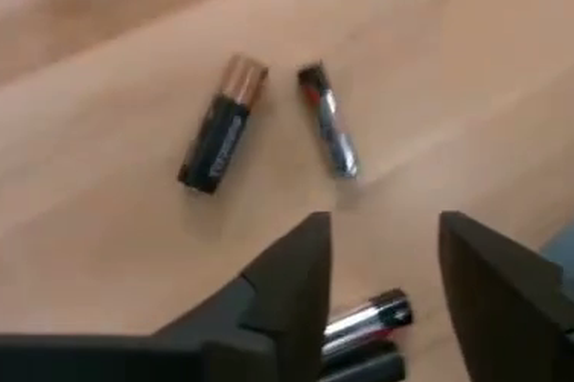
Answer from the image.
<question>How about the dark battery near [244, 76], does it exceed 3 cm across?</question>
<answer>no</answer>
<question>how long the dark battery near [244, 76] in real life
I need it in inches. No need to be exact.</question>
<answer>2 in, roughly.</answer>
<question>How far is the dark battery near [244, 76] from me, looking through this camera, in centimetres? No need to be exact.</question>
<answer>About 17 cm.</answer>
